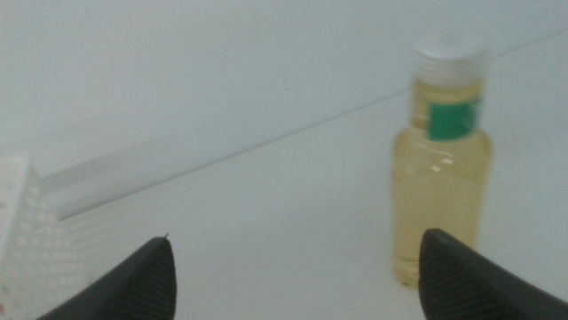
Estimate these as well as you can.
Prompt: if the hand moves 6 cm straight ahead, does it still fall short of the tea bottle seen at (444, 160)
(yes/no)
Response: Yes.

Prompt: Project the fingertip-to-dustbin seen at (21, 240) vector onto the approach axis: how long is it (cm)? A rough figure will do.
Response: Moving straight along its axis, the tool tip reaches the level of the dustbin seen at (21, 240) after 15 cm.

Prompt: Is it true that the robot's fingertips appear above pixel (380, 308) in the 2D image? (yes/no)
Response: Yes.

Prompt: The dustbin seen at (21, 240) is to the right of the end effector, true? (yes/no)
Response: No.

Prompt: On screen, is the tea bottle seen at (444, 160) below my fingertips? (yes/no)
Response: No.

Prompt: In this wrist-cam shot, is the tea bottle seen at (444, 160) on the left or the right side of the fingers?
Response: To bring the tool in line with the tea bottle seen at (444, 160), nudge it right.

